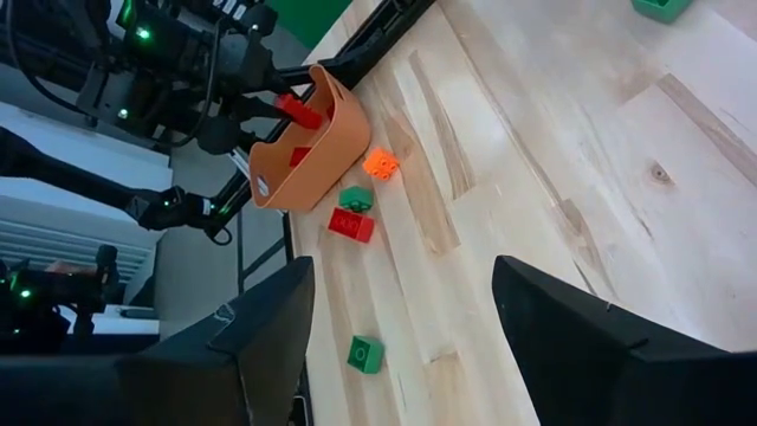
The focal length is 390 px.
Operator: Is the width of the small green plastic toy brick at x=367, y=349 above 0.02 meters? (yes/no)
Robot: Yes
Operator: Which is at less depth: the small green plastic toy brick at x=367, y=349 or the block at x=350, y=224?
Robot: The small green plastic toy brick
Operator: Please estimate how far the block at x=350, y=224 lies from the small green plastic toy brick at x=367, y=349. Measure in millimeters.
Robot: 153 millimeters
